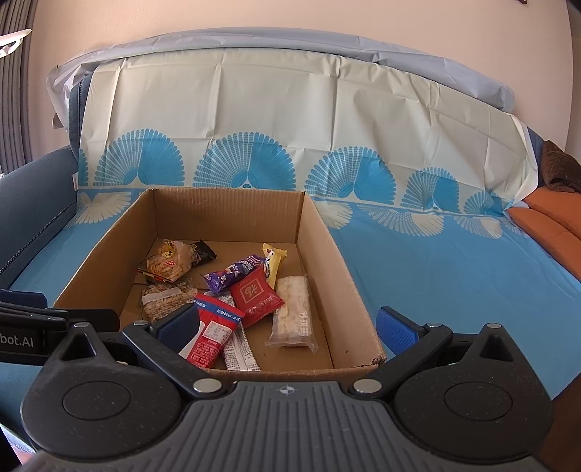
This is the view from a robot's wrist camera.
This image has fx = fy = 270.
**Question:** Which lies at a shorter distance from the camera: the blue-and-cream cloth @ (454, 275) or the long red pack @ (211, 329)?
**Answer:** the long red pack

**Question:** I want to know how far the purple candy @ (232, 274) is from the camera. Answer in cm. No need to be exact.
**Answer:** 36 centimeters

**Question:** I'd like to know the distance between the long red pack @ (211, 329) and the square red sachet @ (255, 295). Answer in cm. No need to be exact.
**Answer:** 7 centimeters

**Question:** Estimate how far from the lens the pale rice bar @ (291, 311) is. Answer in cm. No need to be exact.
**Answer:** 31 centimeters

